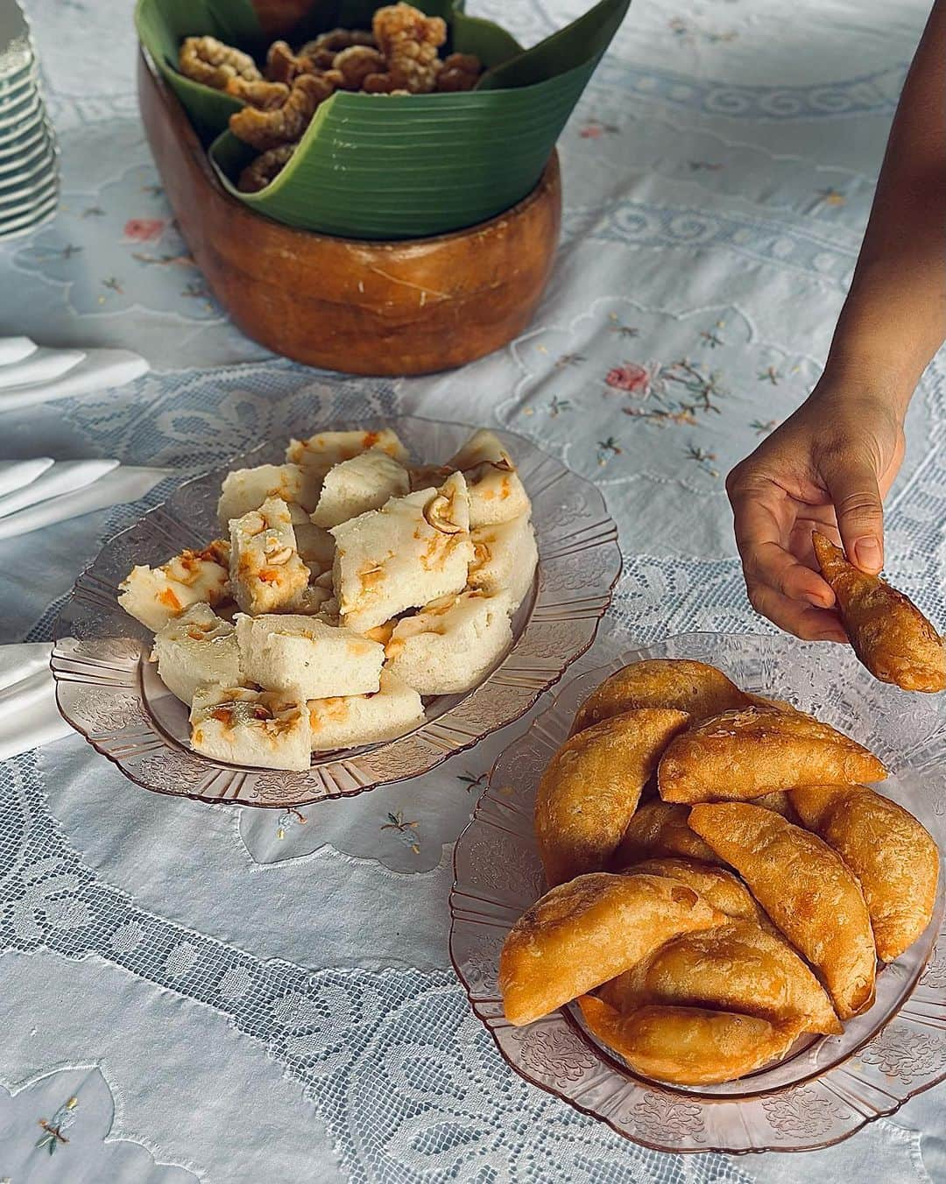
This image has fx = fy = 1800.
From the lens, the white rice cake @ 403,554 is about 35.6 in away.
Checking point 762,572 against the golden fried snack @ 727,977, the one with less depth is the golden fried snack @ 727,977.
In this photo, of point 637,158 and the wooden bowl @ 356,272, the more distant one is point 637,158.
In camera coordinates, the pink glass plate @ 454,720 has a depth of 35.1 in.
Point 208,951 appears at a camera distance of 33.8 in.
